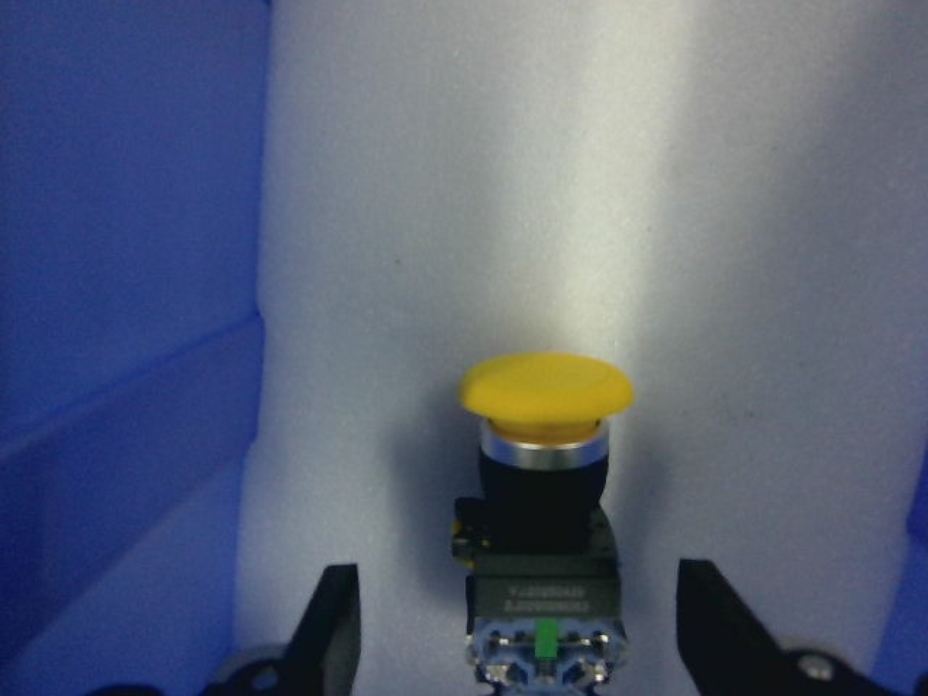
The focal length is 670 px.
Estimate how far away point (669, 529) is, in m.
0.179
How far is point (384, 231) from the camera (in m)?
0.166
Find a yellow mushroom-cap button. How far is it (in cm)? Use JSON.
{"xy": [540, 398], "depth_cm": 14.7}
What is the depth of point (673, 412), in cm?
17.2
